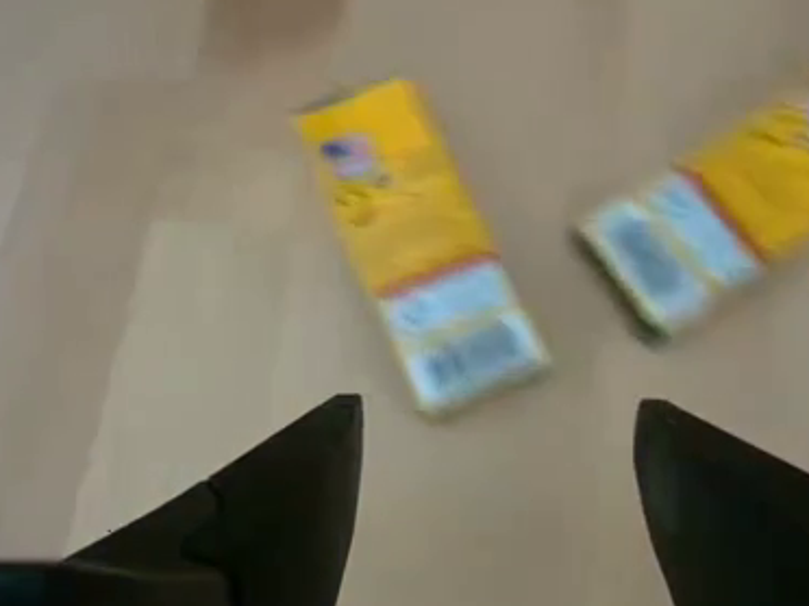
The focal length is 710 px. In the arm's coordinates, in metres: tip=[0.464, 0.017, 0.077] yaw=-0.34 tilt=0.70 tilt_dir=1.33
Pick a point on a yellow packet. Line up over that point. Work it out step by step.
Yellow packet: pixel (412, 231)
Where the gripper would land: (495, 481)
Gap right in the image ≈ -0.022 m
Gap up in the image ≈ 0.069 m
Image right, in the arm's axes = (cos(yaw), sin(yaw)) = (cos(-0.34), sin(-0.34)) = (0.943, -0.333)
Image up, in the arm's axes = (-sin(yaw), cos(yaw)) = (0.333, 0.943)
Move = gap right × image right + gap up × image up = -0.022 × (0.943, -0.333) + 0.069 × (0.333, 0.943) = (0.002, 0.072) m
Target = tip + move = (0.464, 0.017) + (0.002, 0.072) = (0.466, 0.089) m
Length of the move = √(0.002² + 0.072²) = 0.072 m
Already lined up (within 0.02 m)? 0.072 ≥ 0.02, so no
